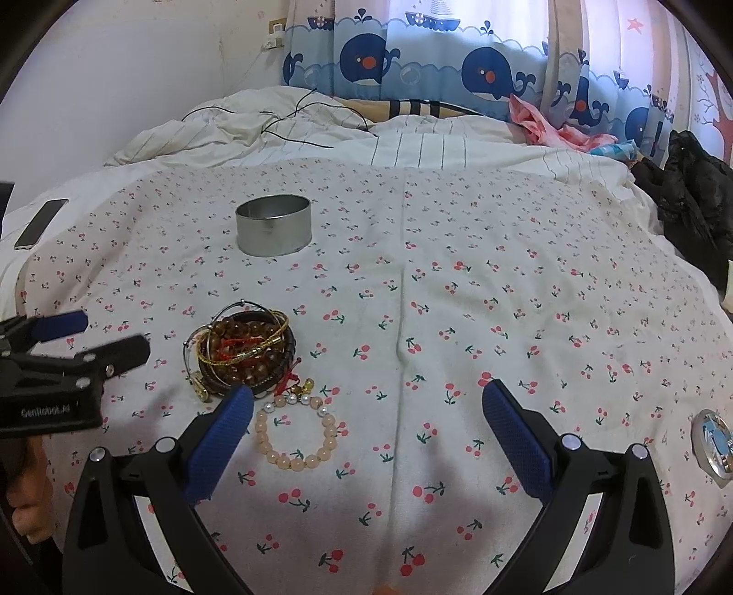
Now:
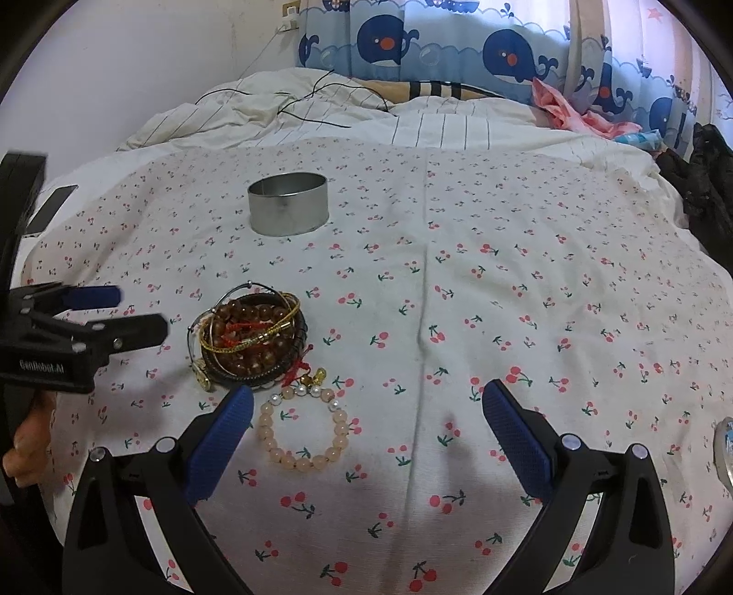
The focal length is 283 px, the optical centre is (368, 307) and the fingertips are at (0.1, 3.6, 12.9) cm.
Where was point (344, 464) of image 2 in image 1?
[334, 462]
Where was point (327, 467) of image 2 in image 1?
[319, 466]
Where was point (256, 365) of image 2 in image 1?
[250, 376]
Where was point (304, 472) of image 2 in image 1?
[299, 470]
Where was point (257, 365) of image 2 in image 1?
[251, 377]
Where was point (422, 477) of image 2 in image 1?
[405, 470]
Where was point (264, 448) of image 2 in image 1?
[261, 451]
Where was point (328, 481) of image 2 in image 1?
[320, 478]
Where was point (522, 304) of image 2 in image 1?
[493, 316]
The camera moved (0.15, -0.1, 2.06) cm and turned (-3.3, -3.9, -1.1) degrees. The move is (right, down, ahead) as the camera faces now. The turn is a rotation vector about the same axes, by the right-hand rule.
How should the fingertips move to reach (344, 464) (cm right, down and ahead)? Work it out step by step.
In image 1: (334, 462)
Lens distortion: noticeable, but triangulation still works here
Corrected for the turn = (334, 462) rotated by (3.3, 3.9, 1.1) degrees = (351, 440)
Parallax in y = 440 - 464 = -24 px
Pixels from centre = 440 - 307 = 133 px
Depth = (focal length × move down - pixels from centre × move ahead) / parallax = (283 × (-0.1) - 133 × 2.06) / (-24) = (-28.3 - 273.98) / (-24) = -302.28 / (-24) = 12.6 cm
Right of the camera ≈ -1.2 cm
Down from the camera ≈ 7.9 cm
Offset = (right, down, depth) - fingertips = (-1.2, 7.9, 12.6) - (0.1, 3.6, 12.9) = (-1.3, 4.3, -0.3) cm
Between the fingers? no
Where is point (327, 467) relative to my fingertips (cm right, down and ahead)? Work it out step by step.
In image 1: (319, 466)
Lens distortion: noticeable, but triangulation still works here
Corrected for the turn = (319, 466) rotated by (3.3, 3.9, 1.1) degrees = (337, 443)
Parallax in y = 443 - 467 = -24 px
Pixels from centre = 443 - 307 = 136 px
Depth = (focal length × move down - pixels from centre × move ahead) / parallax = (283 × (-0.1) - 136 × 2.06) / (-24) = (-28.3 - 280.16) / (-24) = -308.46 / (-24) = 12.9 cm
Right of the camera ≈ -2.1 cm
Down from the camera ≈ 8.4 cm
Offset = (right, down, depth) - fingertips = (-2.1, 8.4, 12.9) - (0.1, 3.6, 12.9) = (-2.2, 4.8, 0.0) cm
Between the fingers? no
